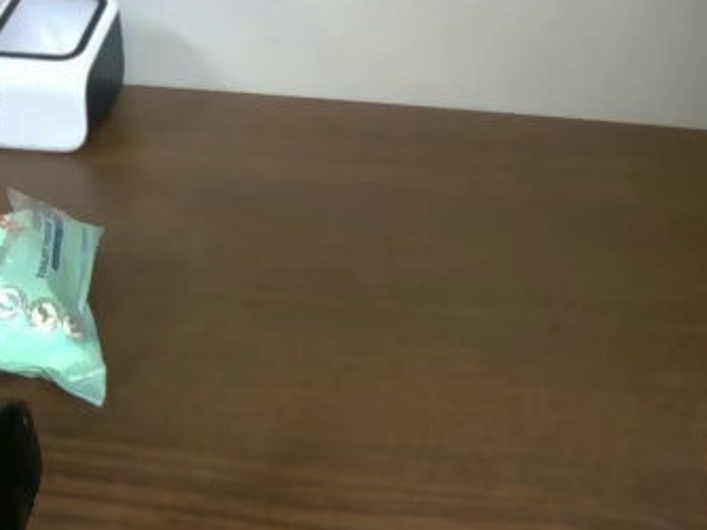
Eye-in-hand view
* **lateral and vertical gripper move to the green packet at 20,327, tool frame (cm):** 15 left and 11 down
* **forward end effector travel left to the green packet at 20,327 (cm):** 17
